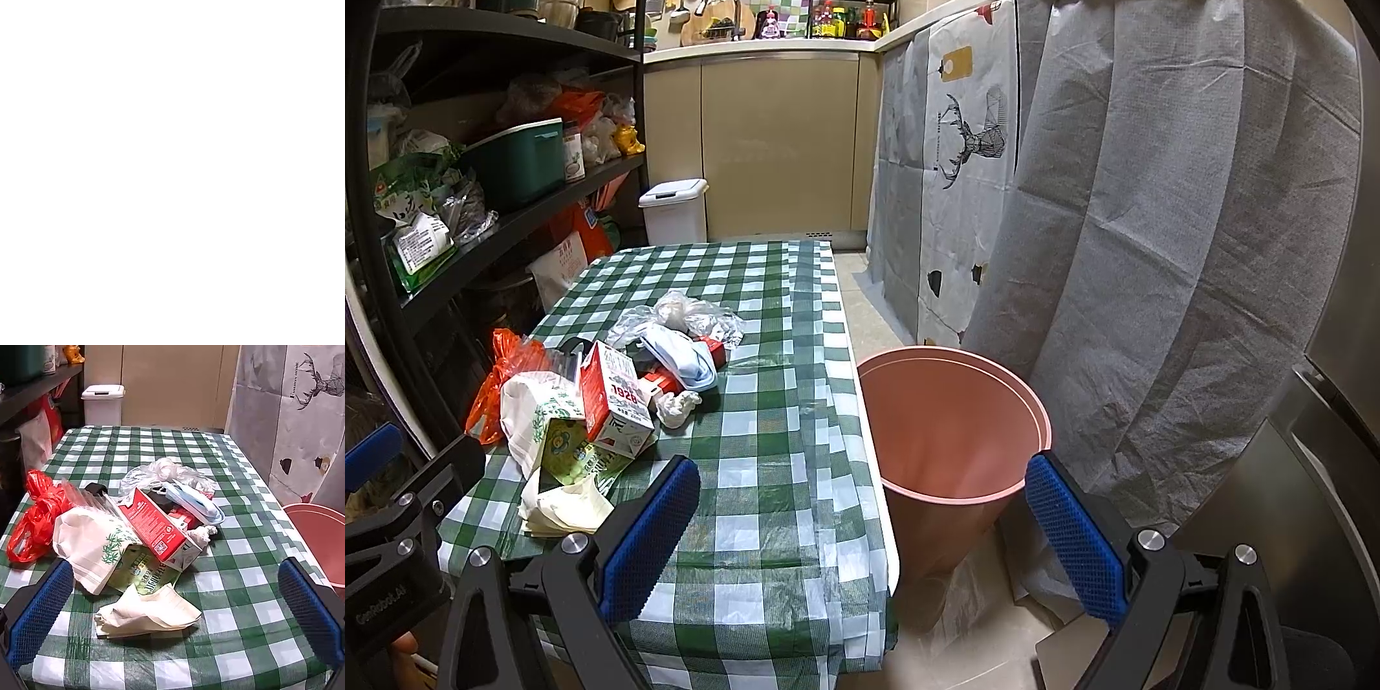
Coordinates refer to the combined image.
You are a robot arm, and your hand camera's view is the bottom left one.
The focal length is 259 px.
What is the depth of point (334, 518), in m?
0.523
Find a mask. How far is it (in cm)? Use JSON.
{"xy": [195, 501], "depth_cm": 36.3}
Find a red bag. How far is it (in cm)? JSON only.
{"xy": [37, 521], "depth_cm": 29.0}
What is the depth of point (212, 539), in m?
0.371
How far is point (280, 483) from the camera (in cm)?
89.2
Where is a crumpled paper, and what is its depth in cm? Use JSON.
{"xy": [145, 612], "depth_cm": 20.7}
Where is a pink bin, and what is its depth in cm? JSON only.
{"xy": [336, 545], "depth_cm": 52.4}
